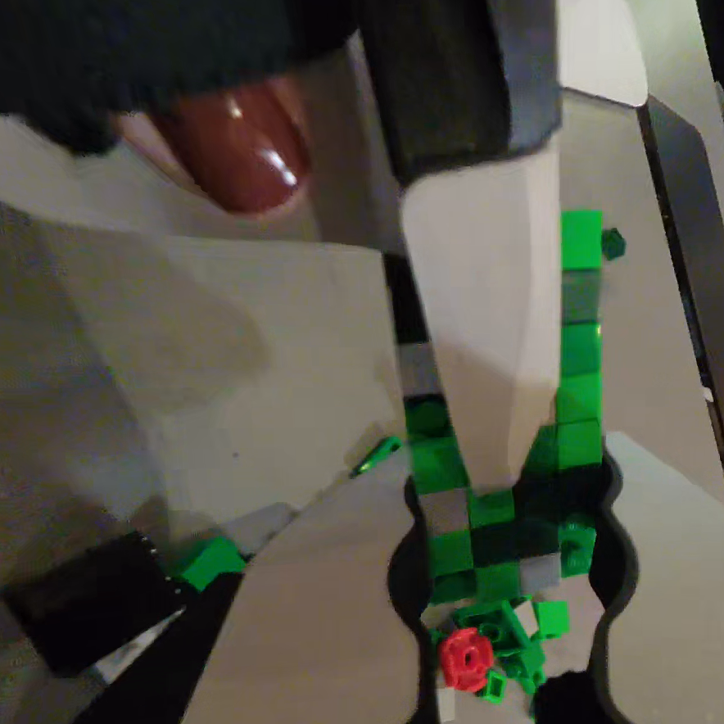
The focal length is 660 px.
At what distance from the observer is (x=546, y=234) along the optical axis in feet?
0.228

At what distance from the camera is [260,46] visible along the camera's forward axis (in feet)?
0.210

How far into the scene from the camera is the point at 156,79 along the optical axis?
0.211ft

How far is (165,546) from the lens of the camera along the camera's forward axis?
13.0cm

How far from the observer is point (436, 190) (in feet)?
0.216

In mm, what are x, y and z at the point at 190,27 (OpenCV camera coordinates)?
(-12, -25, 63)

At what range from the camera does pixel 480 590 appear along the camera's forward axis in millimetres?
115

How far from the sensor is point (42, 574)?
0.113 meters

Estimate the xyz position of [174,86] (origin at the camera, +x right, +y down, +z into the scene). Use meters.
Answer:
(-0.013, -0.021, 0.065)

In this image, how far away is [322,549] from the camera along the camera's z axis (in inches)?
3.83

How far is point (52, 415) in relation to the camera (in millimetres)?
127
